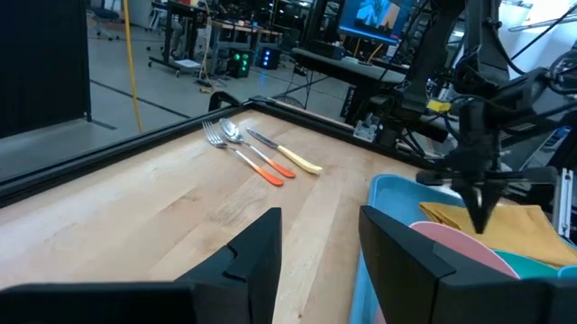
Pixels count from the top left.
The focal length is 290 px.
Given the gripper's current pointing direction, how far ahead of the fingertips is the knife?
Depth-wise, along the approach, the knife lies in front of the fingers by 40.1 centimeters.

